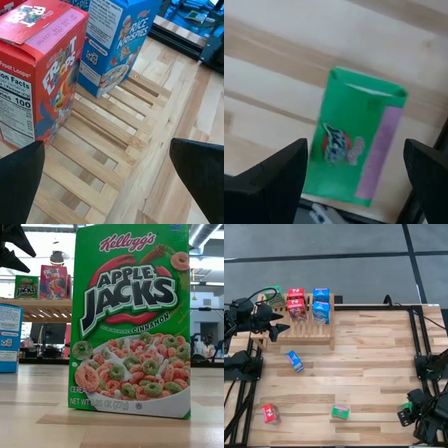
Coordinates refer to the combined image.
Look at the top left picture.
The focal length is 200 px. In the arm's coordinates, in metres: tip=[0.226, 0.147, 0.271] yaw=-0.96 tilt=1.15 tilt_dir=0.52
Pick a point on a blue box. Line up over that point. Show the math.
Blue box: at (114, 38)
Spot straight below the gripper: (79, 215)
Error right in the image ≈ 0.014 m
Error up in the image ≈ 0.121 m
Image right, in the arm's axes = (cos(yaw), sin(yaw)) = (cos(-0.96), sin(-0.96)) = (0.574, -0.819)
Image up, in the arm's axes = (-sin(yaw), cos(yaw)) = (0.819, 0.574)
Move = error right × image right + error up × image up = 0.014 × (0.574, -0.819) + 0.121 × (0.819, 0.574) = (0.107, 0.058) m
New position = tip + move = (0.226, 0.147) + (0.107, 0.058) = (0.333, 0.205) m
Length of the move = √(0.107² + 0.058²) = 0.122 m
Lined up before moving (within 0.02 m)? 0.122 ≥ 0.02, so no
